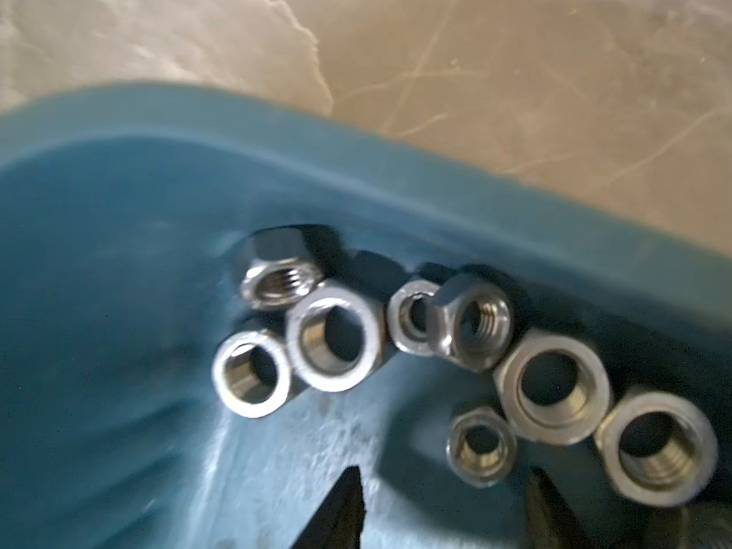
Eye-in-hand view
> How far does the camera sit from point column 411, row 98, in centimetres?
10.6 centimetres
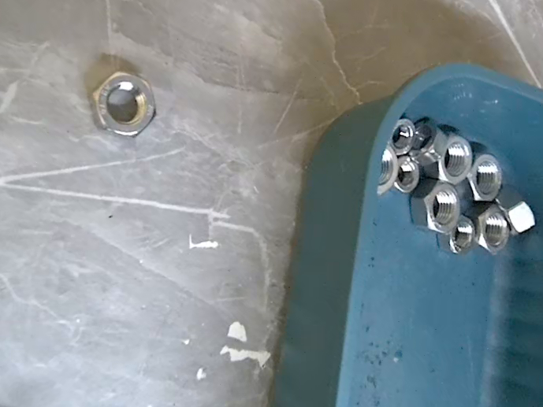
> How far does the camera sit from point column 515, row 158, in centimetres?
28.5 centimetres
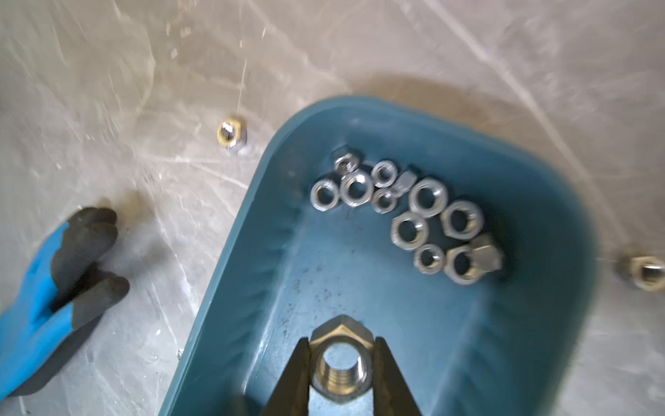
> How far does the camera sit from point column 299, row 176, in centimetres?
17.8 centimetres
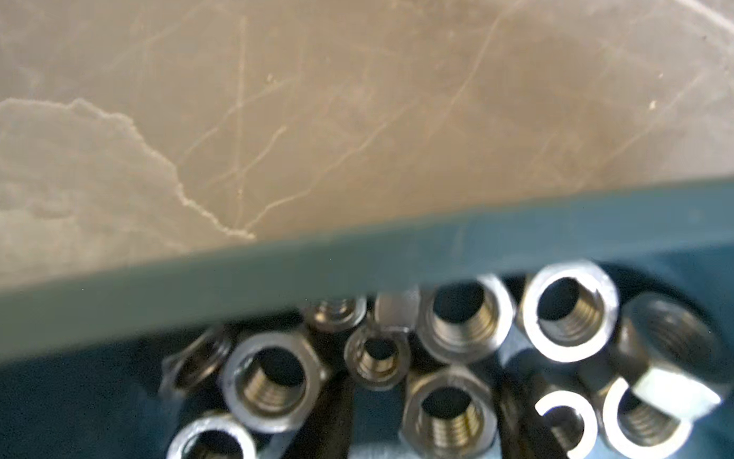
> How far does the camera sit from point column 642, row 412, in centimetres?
8.6 centimetres
